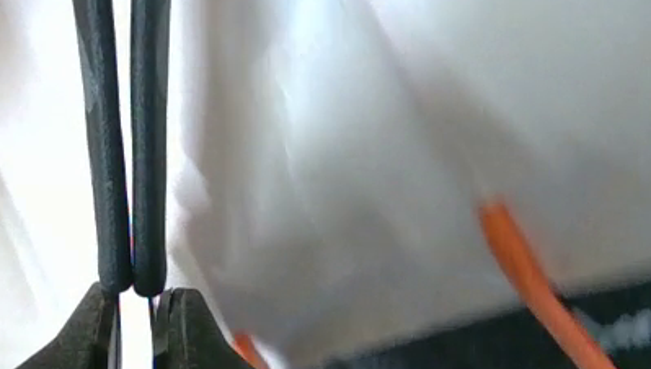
Checking: how far is the spot at (194, 111) from my camera right now? Measure in m. -> 0.153
Which of these is closer to the viewer: the spot at (452, 162) or the spot at (274, 252)? -> spot at (452, 162)
Could you estimate how far the spot at (323, 296) is from the camera? Measure in m. -> 0.154
Is it the spot at (338, 309) or the spot at (121, 167) that's farther from the camera? -> spot at (338, 309)
What's the distance from my viewpoint to the spot at (584, 178)? Measure in m. -> 0.109
